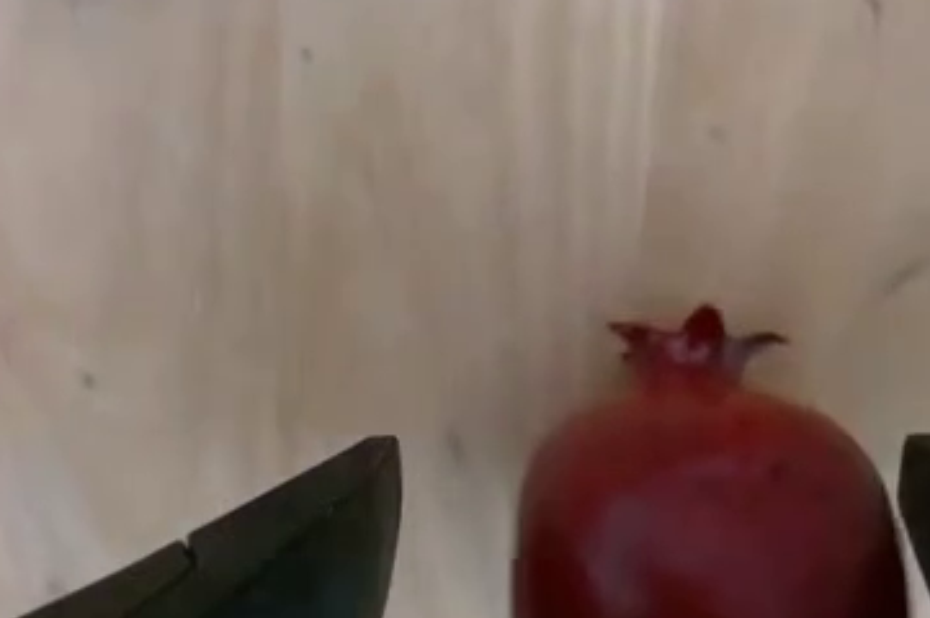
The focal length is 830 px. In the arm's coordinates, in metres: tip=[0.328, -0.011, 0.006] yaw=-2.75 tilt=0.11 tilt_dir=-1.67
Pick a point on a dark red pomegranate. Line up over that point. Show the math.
Dark red pomegranate: at (702, 554)
Spot straight below the gripper: (648, 466)
Error right in the picture ≈ 0.002 m
Error up in the picture ≈ 0.002 m
Picture right, in the arm's axes = (cos(yaw), sin(yaw)) = (cos(-2.75), sin(-2.75)) = (-0.924, -0.382)
Picture up, in the arm's axes = (-sin(yaw), cos(yaw)) = (0.382, -0.924)
Move = error right * picture right + error up * picture up = 0.002 * (-0.924, -0.382) + 0.002 * (0.382, -0.924) = (-0.001, -0.003) m
Target = tip + move = (0.328, -0.011) + (-0.001, -0.003) = (0.327, -0.014) m
Distance to move = sqrt((-0.001)^2 + (-0.003)^2) = 0.003 m
Lined up to begin with (within 0.02 m)? 0.003 < 0.02, so yes
